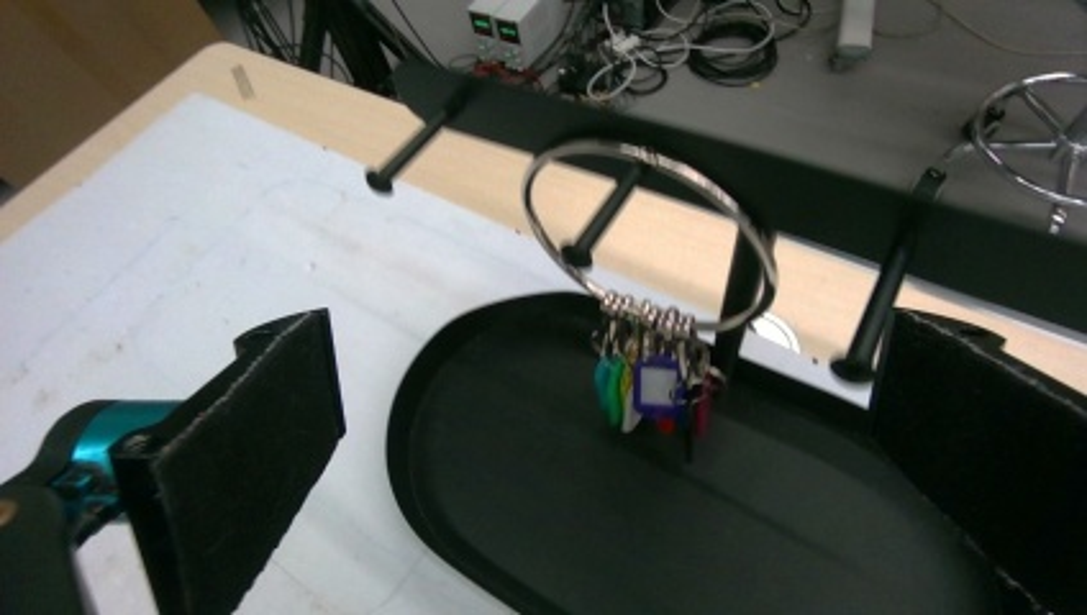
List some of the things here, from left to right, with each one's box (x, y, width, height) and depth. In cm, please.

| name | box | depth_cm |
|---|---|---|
| black oval tray | [387, 295, 610, 320] | 30.2 |
| colorful key tag | [620, 361, 21, 72] | 26.6 |
| coiled black cable | [626, 49, 43, 46] | 145.7 |
| colorful key tag | [633, 354, 52, 66] | 24.1 |
| coiled black cable | [687, 15, 92, 72] | 140.0 |

